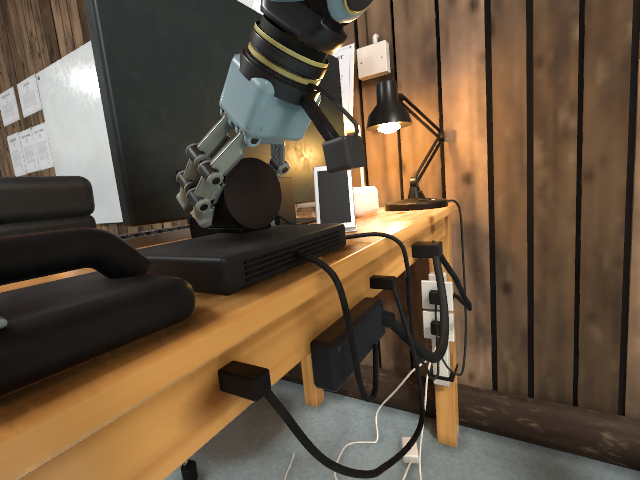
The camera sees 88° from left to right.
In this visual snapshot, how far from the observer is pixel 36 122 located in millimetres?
2329

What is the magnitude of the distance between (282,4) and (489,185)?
0.934 meters

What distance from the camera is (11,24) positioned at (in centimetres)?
227.1

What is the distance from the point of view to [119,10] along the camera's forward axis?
0.446m

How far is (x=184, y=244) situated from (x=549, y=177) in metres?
0.981

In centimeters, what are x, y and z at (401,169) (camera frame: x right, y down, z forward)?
(27.5, -23.8, 112.8)

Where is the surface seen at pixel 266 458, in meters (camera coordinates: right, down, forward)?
(-0.170, 0.694, 1.061)

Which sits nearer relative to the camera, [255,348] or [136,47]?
[255,348]

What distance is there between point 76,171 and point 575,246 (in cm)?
261.6

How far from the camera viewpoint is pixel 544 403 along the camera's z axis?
1009 mm

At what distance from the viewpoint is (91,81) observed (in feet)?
6.211

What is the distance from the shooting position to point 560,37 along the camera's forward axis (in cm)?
85.8

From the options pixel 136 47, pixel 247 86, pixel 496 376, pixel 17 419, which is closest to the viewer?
pixel 17 419

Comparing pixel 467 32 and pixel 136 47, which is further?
pixel 467 32

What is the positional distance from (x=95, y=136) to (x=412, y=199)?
1.965 metres

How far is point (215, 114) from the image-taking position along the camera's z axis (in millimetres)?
581

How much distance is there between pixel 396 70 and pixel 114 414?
3.857 feet

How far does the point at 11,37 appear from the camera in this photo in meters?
2.305

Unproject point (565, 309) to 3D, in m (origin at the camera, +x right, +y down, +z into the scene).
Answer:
(0.701, 0.198, 0.953)

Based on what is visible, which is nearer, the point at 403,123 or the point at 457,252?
the point at 403,123

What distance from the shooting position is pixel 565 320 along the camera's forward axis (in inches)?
37.70

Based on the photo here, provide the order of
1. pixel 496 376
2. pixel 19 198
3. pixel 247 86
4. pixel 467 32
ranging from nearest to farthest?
pixel 247 86 < pixel 467 32 < pixel 496 376 < pixel 19 198

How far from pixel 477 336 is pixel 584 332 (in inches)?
11.00
